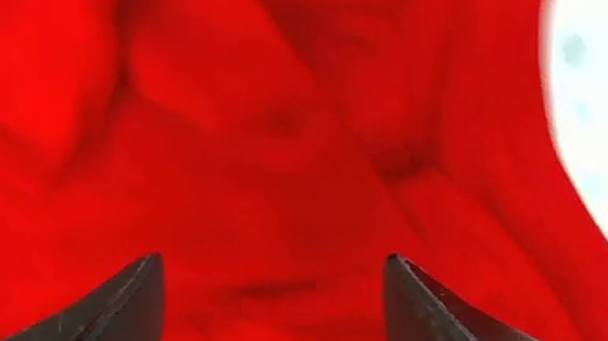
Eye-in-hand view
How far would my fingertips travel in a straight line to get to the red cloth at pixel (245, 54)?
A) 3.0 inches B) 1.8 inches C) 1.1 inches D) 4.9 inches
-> A
